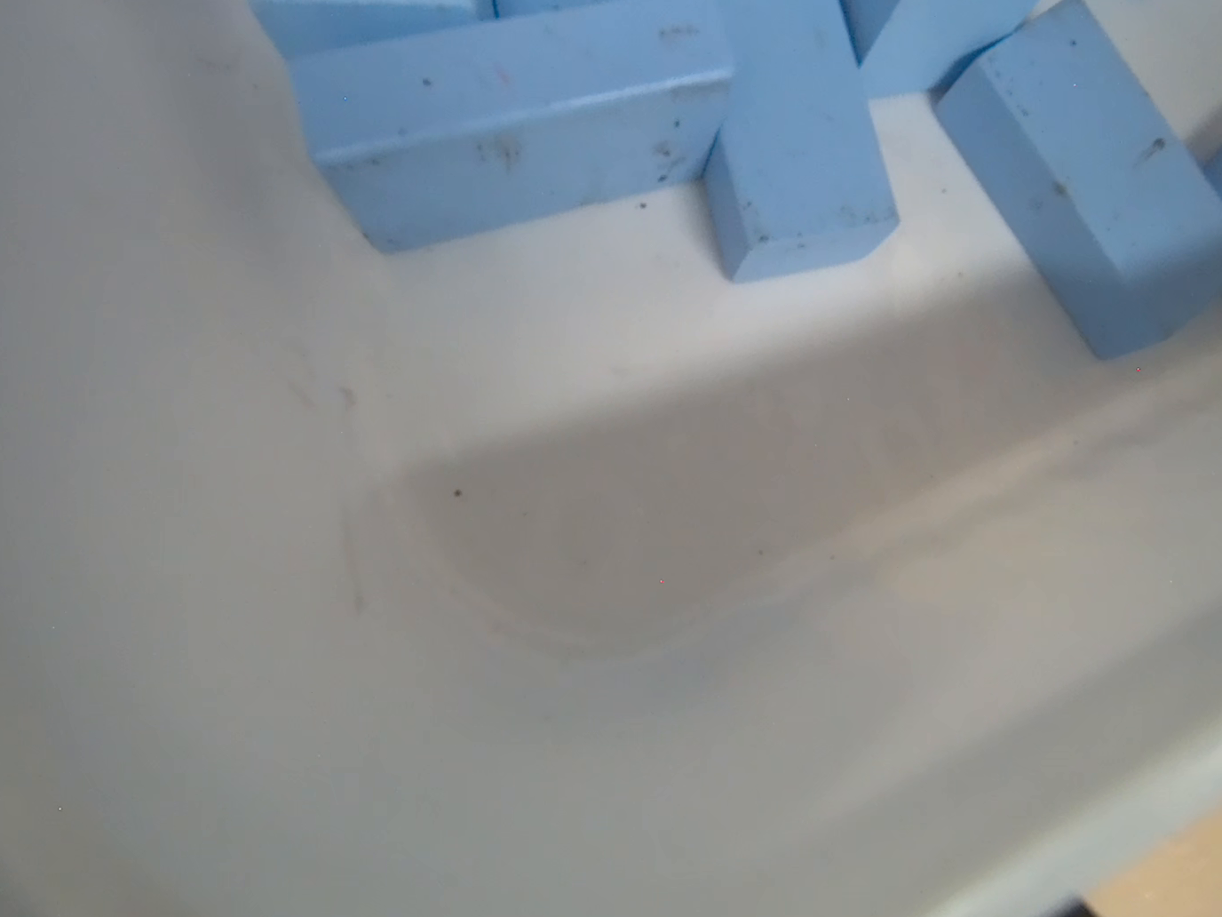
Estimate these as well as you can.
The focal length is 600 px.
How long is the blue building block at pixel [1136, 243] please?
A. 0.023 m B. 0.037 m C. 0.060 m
C. 0.060 m
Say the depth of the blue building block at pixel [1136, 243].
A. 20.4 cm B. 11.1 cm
B. 11.1 cm
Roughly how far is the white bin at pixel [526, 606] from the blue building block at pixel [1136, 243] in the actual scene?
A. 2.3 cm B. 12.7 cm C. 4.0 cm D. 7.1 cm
B. 12.7 cm
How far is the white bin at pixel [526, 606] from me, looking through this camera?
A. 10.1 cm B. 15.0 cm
A. 10.1 cm
